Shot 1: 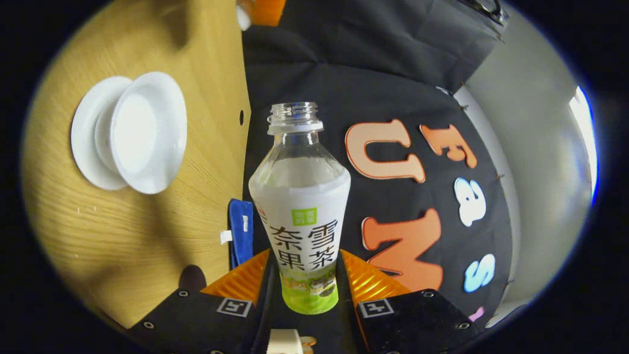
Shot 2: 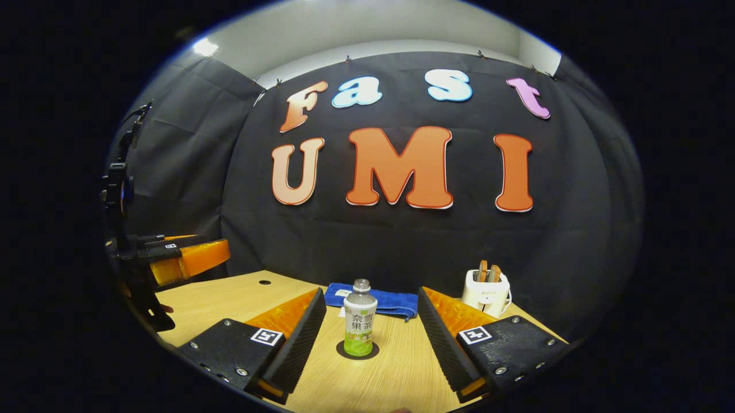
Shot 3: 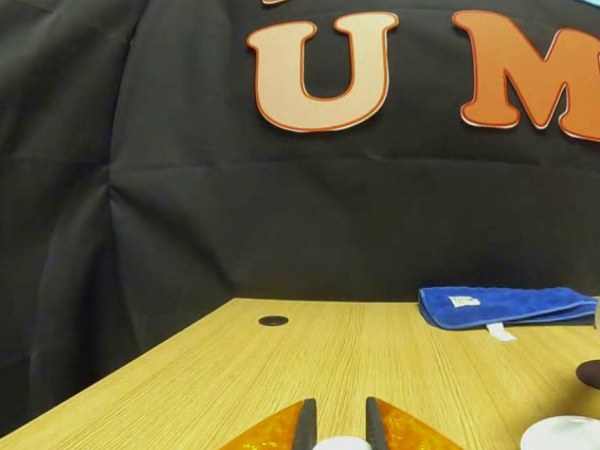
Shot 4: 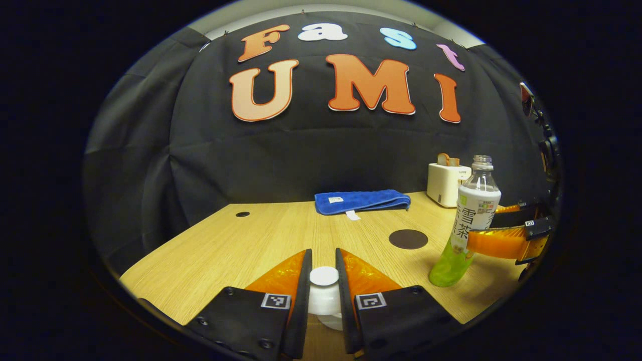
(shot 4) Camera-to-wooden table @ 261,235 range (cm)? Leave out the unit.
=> 40.9
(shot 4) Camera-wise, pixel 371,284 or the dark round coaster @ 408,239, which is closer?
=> pixel 371,284
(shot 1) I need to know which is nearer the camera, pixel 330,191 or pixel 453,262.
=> pixel 330,191
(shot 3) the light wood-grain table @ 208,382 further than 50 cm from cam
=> no
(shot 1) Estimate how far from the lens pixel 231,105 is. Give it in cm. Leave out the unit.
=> 44.4
